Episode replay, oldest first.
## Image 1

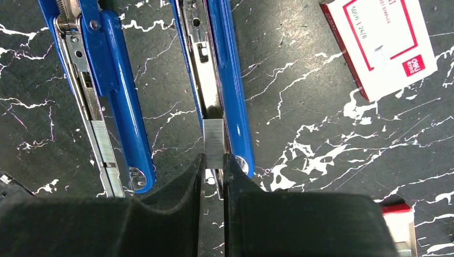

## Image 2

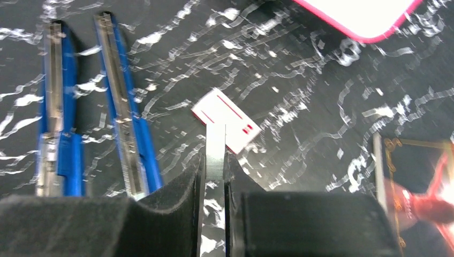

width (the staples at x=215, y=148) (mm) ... 12
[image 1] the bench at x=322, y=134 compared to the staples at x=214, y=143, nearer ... staples
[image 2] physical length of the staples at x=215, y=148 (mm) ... 36
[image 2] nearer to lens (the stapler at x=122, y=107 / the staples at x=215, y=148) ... staples
